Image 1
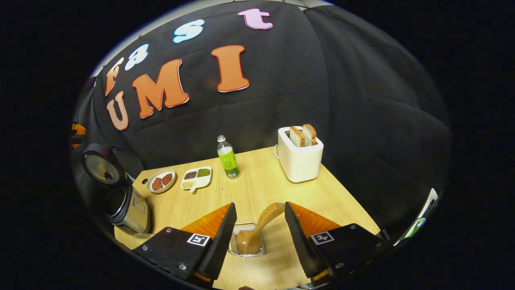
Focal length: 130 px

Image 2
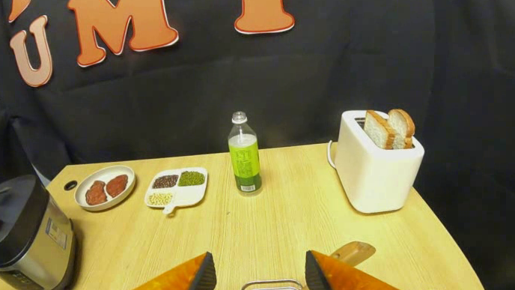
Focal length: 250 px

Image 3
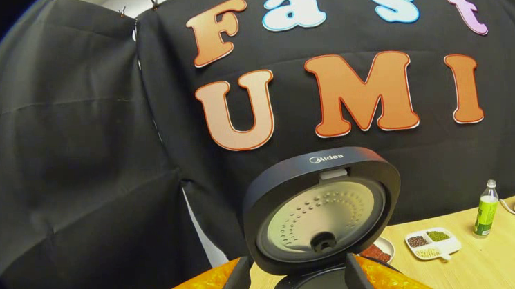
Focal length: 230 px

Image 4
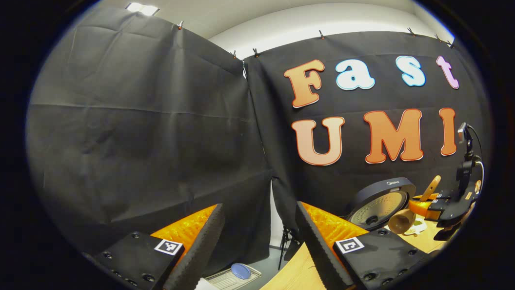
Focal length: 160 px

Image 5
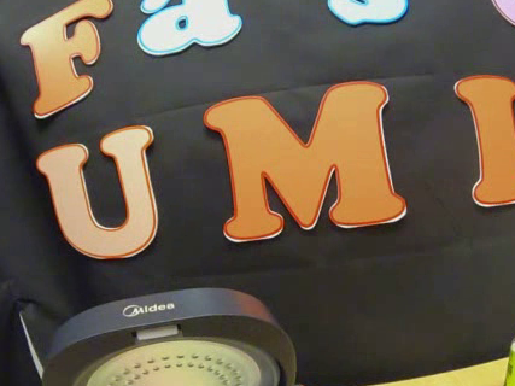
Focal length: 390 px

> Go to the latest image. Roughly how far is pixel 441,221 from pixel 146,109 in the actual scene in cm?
67.9 cm
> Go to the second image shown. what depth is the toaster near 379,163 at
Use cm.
36.2 cm
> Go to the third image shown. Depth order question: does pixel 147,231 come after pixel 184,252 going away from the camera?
no
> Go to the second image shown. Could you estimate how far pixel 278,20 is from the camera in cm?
56.5 cm
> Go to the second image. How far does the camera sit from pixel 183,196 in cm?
52.4 cm
